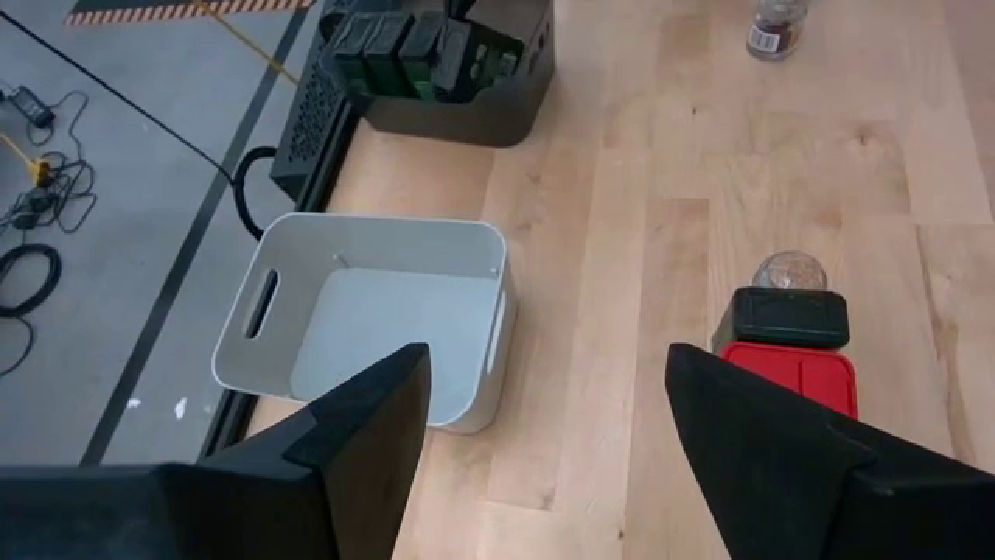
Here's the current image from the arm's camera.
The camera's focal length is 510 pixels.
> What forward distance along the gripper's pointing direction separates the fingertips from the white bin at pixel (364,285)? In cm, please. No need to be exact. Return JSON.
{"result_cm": 31}
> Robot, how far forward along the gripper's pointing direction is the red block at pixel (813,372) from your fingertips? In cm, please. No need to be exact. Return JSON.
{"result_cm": 13}
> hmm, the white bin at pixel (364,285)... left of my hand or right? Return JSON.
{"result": "left"}
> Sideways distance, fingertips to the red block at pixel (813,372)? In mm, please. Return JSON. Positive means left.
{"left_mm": -151}
